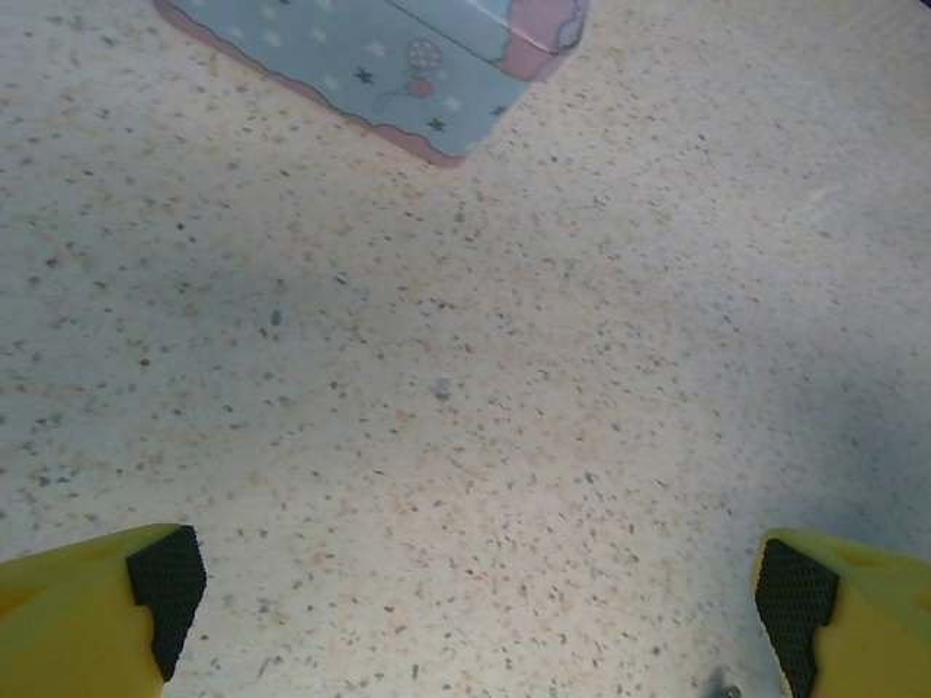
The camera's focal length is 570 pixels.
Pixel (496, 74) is 5.9 centimeters above the counter.
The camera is 19.0 centimeters above the counter.
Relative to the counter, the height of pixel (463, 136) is 2.3 centimeters.
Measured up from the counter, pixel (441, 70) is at 4.9 centimeters.
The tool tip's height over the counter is 10.2 centimeters.
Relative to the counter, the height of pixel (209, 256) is 0.0 centimeters.
